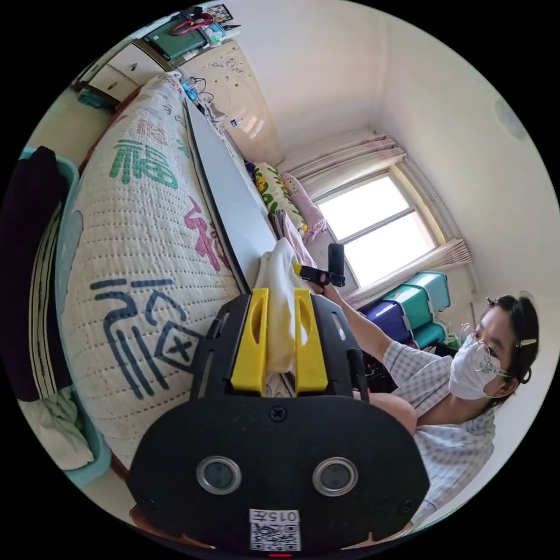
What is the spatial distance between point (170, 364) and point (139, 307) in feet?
0.15

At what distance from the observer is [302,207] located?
1.82m

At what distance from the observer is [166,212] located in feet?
0.46

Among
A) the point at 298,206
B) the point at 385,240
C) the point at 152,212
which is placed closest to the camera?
the point at 152,212

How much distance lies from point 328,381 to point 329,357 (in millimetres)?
12

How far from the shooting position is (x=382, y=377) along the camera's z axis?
1341 millimetres

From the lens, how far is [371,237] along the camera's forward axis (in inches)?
91.13

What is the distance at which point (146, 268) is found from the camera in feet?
0.33

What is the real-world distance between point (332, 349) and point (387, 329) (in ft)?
5.83

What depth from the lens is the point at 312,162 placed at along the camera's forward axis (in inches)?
87.94

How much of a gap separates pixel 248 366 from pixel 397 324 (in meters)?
1.84

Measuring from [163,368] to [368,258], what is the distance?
269.2 centimetres

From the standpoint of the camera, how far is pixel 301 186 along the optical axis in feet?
6.27

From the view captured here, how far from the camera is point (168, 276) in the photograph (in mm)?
117

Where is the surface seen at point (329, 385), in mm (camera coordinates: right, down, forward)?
(20, 42, 60)

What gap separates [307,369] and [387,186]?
3.40m

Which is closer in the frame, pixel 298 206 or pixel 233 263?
pixel 233 263

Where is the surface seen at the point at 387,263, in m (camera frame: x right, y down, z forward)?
(1.621, -0.344, 2.228)

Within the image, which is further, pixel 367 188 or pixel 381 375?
pixel 367 188

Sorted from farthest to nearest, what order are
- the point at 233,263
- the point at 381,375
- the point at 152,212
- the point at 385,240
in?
the point at 385,240, the point at 381,375, the point at 233,263, the point at 152,212

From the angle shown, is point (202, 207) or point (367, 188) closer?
point (202, 207)

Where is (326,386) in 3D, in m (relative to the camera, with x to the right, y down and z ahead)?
(0.019, 0.043, 0.061)

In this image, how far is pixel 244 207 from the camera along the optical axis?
45.7 cm
